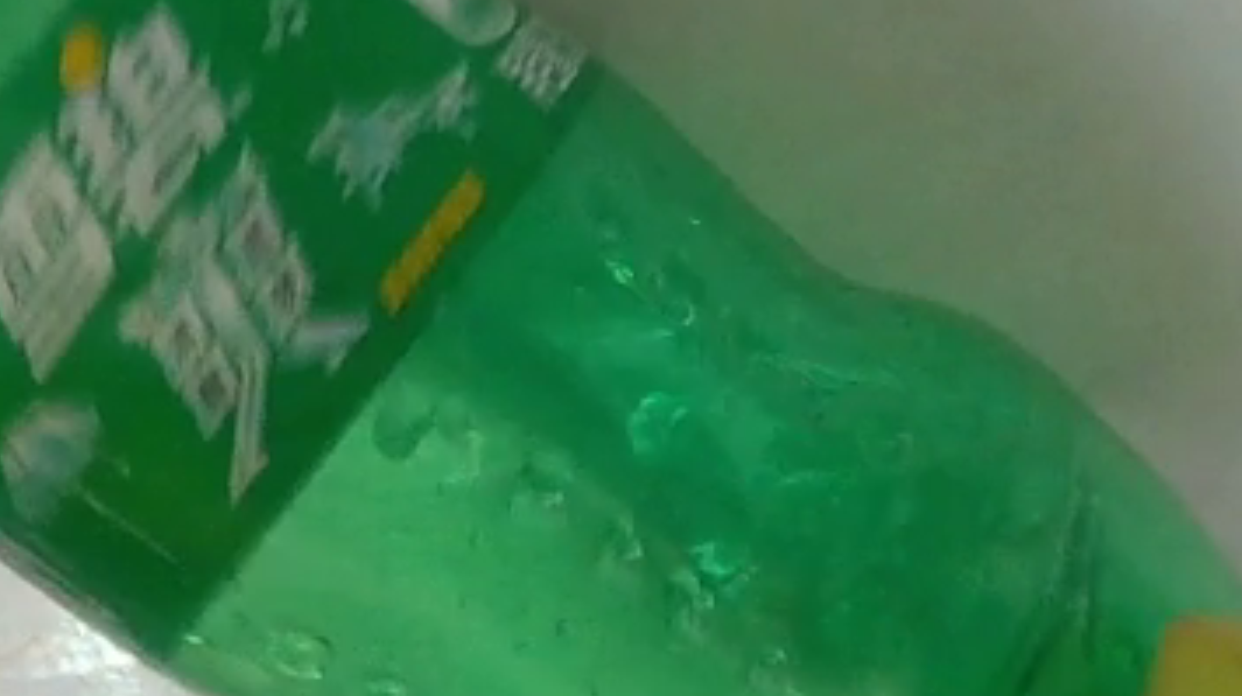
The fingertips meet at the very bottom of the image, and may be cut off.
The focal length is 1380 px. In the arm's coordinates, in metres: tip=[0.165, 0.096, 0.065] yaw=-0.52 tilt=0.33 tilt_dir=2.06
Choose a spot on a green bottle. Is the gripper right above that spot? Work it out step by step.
Green bottle: pixel (236, 260)
Spot straight below the gripper: (478, 680)
Offset right in the image ≈ -0.016 m
Offset up in the image ≈ 0.029 m
Image right, in the arm's axes = (cos(yaw), sin(yaw)) = (cos(-0.52), sin(-0.52)) = (0.868, -0.497)
Image up, in the arm's axes = (-sin(yaw), cos(yaw)) = (0.497, 0.868)
Move = offset right × image right + offset up × image up = -0.016 × (0.868, -0.497) + 0.029 × (0.497, 0.868) = (0.001, 0.033) m
Target = tip + move = (0.165, 0.096) + (0.001, 0.033) = (0.166, 0.129) m
Distance to move = √(0.001² + 0.033²) = 0.033 m
Lined up (within 0.02 m)? 0.033 ≥ 0.02, so no
